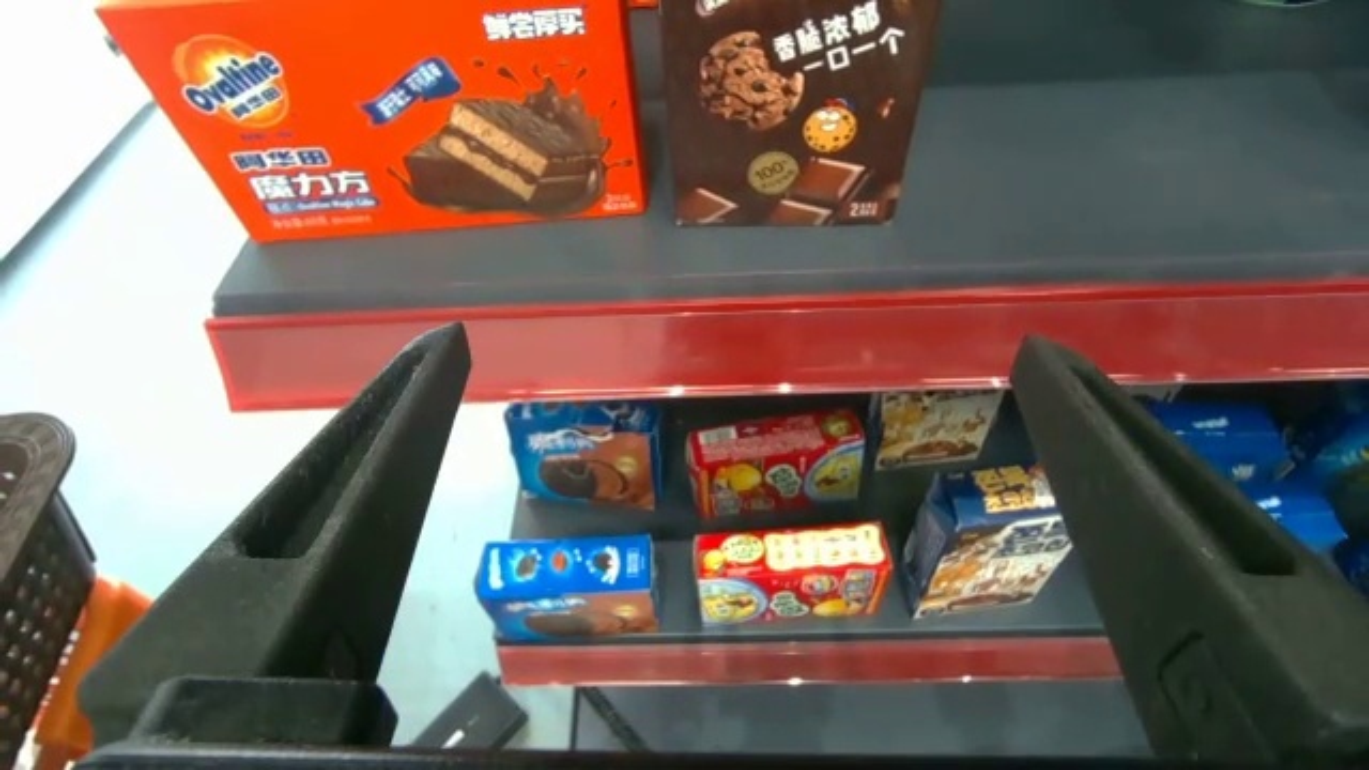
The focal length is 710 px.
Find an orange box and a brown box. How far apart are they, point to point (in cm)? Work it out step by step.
Orange box: at (396, 116), depth ≈ 25.7 cm
Brown box: at (796, 73), depth ≈ 23.2 cm
Difference in the image plane ≈ 14.1 cm
Depth difference = 25.7 - 23.2 = 2.5 cm
Distance = √(difference in the image plane² + depth difference²) = √(14.1² + 2.5²) = 14.3 cm
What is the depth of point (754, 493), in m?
0.62
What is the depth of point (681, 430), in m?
0.63
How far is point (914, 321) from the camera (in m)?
0.26
